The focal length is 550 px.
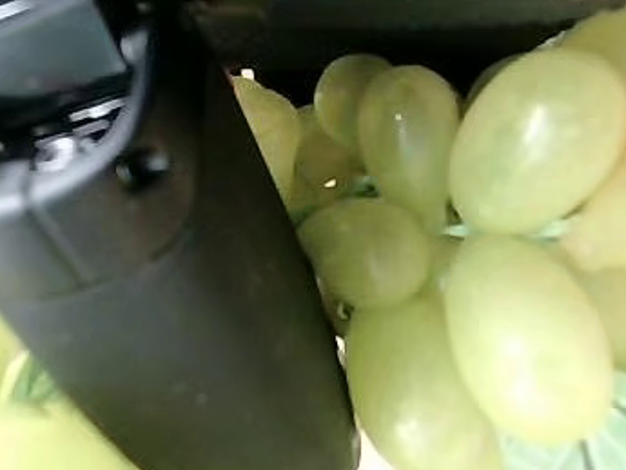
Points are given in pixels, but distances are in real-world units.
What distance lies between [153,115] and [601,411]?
0.072m

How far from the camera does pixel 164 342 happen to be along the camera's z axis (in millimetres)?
62

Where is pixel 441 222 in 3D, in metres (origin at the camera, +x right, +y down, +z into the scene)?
(0.021, -0.002, 0.089)

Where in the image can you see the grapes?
(523, 222)

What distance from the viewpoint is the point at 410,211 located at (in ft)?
0.286

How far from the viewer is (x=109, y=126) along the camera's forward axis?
5.4 centimetres

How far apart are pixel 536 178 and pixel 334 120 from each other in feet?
0.114

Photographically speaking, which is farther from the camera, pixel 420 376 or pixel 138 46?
pixel 420 376

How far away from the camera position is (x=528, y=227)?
0.084 meters

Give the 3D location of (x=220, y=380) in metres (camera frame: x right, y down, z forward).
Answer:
(-0.012, 0.018, 0.068)

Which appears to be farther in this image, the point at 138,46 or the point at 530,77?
the point at 530,77

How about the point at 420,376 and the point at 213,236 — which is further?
the point at 420,376

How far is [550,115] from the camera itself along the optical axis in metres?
0.075

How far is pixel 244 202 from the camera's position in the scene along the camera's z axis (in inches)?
2.52

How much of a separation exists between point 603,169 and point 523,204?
1.2 centimetres

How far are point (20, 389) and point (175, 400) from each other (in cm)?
2.5

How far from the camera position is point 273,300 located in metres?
0.069

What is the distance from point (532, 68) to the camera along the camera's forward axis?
0.077m
